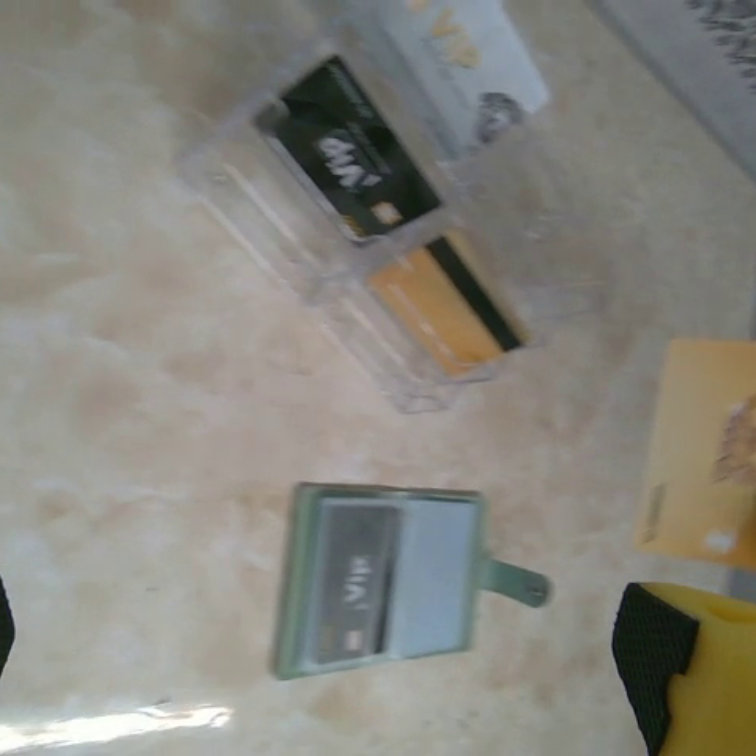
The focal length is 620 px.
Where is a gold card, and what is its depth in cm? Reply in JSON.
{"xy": [739, 402], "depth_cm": 20.0}
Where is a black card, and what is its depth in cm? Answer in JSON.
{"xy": [326, 125], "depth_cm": 28.3}
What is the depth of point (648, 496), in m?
0.22
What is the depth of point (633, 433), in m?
0.56
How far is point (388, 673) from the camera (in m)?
0.38
